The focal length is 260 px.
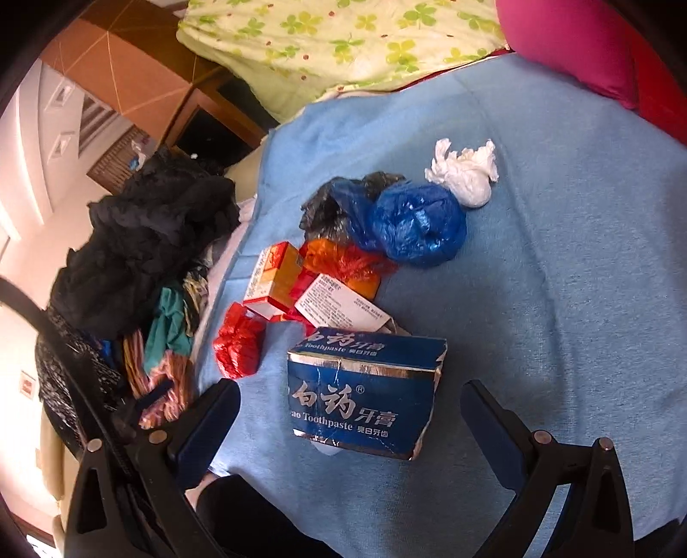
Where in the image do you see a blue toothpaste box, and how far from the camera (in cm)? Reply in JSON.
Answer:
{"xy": [364, 395], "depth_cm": 13.6}

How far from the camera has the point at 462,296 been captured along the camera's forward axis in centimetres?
17.7

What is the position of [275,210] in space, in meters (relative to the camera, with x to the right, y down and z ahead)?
(-0.146, -0.186, 0.497)

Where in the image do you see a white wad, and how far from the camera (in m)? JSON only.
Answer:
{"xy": [464, 174], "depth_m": 0.169}

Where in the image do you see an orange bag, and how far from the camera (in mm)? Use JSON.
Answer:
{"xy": [347, 262], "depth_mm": 211}

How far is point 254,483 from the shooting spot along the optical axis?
0.788 feet

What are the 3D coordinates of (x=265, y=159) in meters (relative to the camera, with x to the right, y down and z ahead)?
(-0.211, -0.368, 0.584)

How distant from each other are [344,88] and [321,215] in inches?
21.56

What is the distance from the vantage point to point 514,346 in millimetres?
138

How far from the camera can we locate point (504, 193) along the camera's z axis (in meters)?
0.183

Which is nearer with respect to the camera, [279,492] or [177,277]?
[279,492]

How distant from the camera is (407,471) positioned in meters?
0.144

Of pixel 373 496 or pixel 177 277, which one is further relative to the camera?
pixel 177 277

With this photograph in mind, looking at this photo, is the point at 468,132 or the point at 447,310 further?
the point at 468,132

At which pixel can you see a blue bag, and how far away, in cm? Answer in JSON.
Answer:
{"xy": [416, 222], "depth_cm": 16.5}

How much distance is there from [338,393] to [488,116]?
1.151 feet

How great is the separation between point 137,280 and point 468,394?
0.726 metres

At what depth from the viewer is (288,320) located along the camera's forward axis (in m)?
0.298

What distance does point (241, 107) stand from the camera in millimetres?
748

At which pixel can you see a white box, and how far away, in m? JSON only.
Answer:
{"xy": [343, 307], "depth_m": 0.215}

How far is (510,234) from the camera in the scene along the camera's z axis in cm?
16.8

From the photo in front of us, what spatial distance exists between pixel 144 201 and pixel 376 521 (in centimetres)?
80.4

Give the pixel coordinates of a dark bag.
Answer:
[329, 203]
